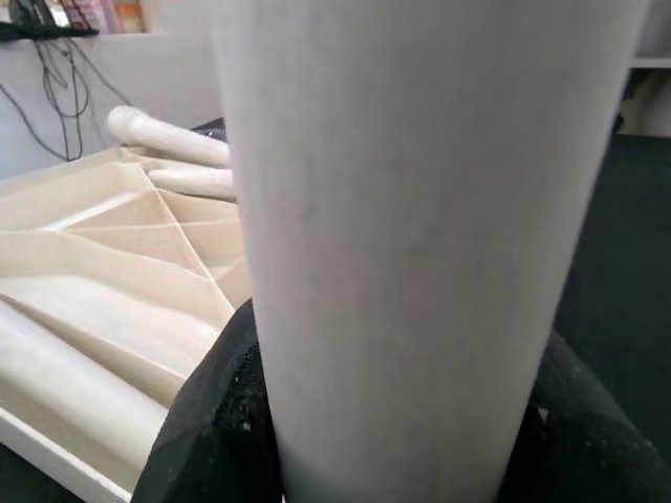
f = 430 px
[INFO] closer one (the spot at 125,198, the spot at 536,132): the spot at 536,132
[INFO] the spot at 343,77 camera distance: 4.1 centimetres
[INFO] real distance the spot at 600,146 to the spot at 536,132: 1.2 centimetres
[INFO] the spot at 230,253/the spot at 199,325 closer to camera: the spot at 199,325
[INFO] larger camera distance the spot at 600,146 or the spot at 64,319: the spot at 64,319
